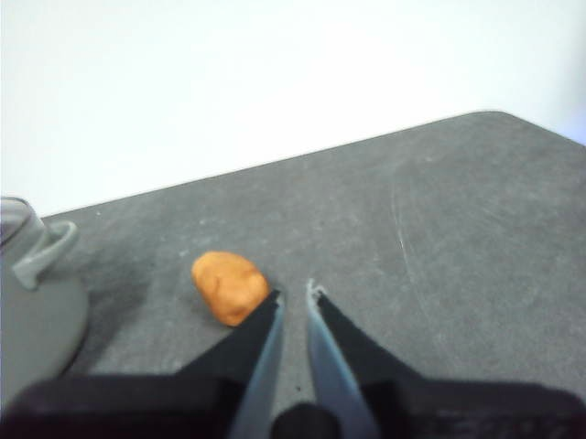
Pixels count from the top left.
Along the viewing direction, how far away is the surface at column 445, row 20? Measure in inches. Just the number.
26.9

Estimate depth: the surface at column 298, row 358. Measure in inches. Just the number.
13.6

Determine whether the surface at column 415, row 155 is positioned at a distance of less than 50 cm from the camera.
nope

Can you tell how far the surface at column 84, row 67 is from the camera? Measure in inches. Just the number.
26.3

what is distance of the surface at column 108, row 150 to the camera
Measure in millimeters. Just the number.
739

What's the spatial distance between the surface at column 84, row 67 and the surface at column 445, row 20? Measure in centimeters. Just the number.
59.2

